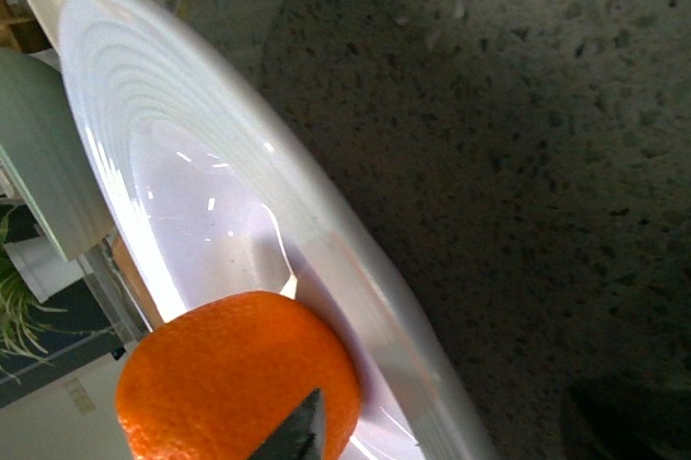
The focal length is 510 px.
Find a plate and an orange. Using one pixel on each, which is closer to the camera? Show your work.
Plate: pixel (222, 205), depth ≈ 17.0 cm
Orange: pixel (217, 376), depth ≈ 13.6 cm
Comparison: 13.6 < 17.0
Closer: orange
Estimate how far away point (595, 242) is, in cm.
7.9
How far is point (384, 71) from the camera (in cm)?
9.6
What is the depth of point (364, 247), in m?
0.059
